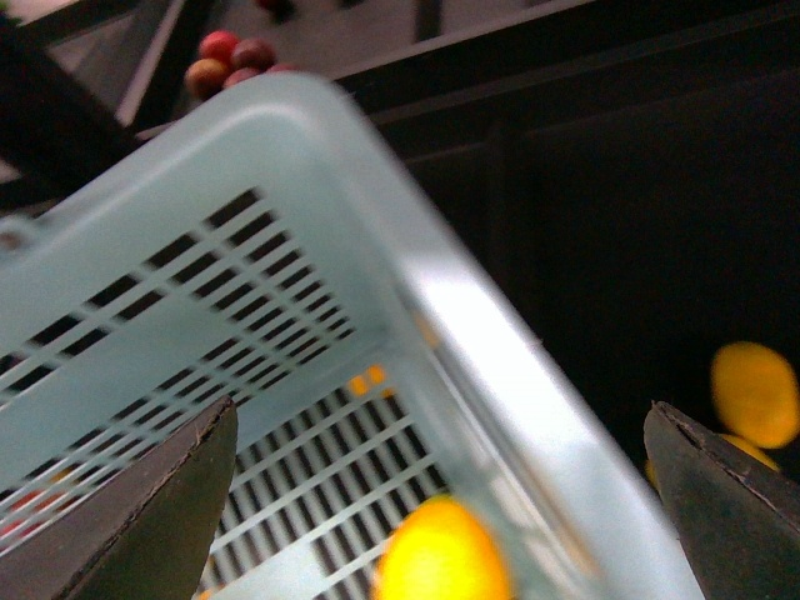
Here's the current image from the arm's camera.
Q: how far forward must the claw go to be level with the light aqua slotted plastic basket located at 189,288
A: About 115 mm, forward only.
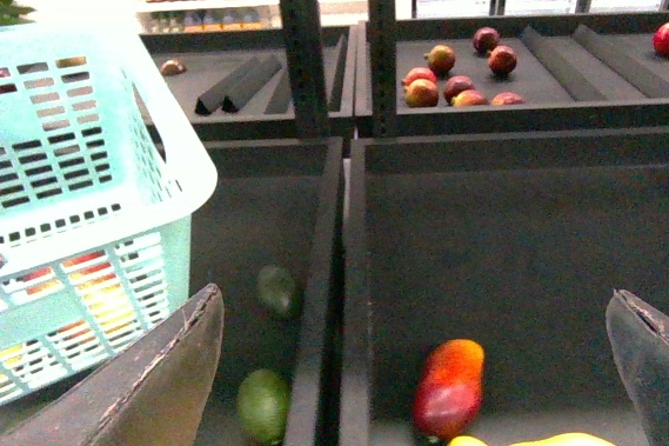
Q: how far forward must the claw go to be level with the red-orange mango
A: About 245 mm, forward only.
